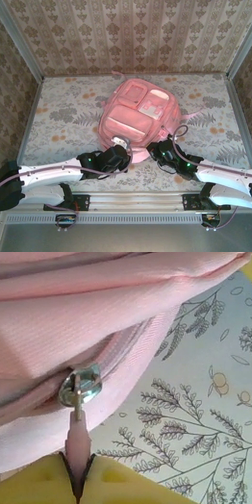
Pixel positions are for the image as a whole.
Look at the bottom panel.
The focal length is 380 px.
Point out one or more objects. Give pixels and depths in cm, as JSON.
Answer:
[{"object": "metal slider", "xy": [81, 385], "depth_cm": 11.1}]

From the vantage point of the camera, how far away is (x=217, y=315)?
0.247 m

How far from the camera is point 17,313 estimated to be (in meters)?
0.102

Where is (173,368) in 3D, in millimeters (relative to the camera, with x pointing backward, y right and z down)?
(-226, 27, -6)

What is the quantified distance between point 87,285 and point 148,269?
0.062 feet

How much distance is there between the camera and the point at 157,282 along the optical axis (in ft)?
0.370

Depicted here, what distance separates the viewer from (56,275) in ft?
0.352

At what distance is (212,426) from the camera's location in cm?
23.2

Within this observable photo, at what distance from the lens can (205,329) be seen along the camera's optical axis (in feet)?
0.790

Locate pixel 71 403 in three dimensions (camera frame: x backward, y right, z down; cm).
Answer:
(-10.9, -1.6, 0.7)

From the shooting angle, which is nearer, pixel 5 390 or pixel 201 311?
pixel 5 390

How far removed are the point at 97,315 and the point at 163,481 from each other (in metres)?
0.130

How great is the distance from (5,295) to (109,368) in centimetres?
3.9

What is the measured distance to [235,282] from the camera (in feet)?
0.846

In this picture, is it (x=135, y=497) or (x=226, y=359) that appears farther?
(x=226, y=359)

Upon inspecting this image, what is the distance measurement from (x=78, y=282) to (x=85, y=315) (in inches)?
0.41

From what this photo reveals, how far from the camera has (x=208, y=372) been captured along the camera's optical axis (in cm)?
23.6

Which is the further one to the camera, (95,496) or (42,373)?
(42,373)
